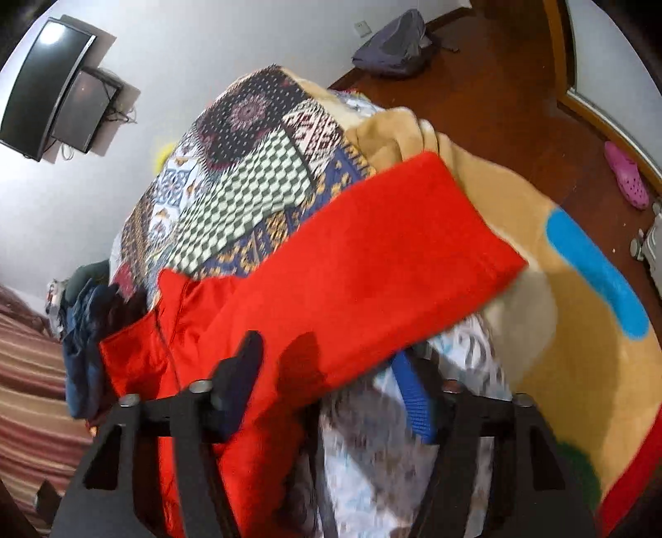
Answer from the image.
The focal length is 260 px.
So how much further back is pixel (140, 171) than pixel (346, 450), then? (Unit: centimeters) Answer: 97.9 cm
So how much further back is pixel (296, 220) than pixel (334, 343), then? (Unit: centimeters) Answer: 15.9 cm
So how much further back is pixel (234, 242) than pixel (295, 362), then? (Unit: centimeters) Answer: 18.8 cm
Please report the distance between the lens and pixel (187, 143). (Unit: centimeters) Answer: 49.5 cm
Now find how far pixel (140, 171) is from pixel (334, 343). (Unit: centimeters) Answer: 154.0 cm
